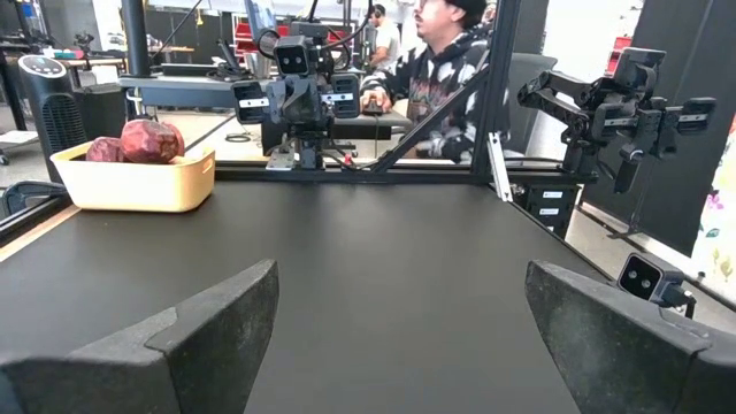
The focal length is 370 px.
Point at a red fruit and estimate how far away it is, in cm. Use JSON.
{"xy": [106, 150], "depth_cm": 52.3}
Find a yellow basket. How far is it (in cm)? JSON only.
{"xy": [108, 185], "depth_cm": 53.0}
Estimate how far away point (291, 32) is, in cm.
57.0
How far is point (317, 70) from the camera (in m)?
0.577
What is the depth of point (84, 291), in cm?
38.1
